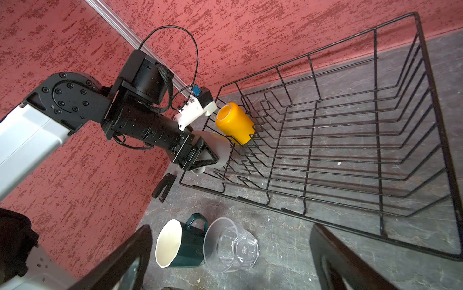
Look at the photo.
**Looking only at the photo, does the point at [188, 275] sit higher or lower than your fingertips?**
In the photo, the point at [188, 275] appears lower than the fingertips.

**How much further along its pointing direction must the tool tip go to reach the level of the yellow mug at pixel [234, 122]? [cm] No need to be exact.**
Roughly 34 centimeters ahead of the tips.

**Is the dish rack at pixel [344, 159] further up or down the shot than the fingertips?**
In the shot, the dish rack at pixel [344, 159] appears further up.

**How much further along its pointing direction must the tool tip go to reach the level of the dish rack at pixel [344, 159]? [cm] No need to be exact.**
Roughly 22 centimeters ahead of the tips.

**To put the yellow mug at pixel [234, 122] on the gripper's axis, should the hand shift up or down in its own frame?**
You'd move down.

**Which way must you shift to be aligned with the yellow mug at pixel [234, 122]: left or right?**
Easy: right.

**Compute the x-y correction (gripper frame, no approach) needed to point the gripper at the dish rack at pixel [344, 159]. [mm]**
Move the gripper 231 millimeters to the right and 87 millimeters down.

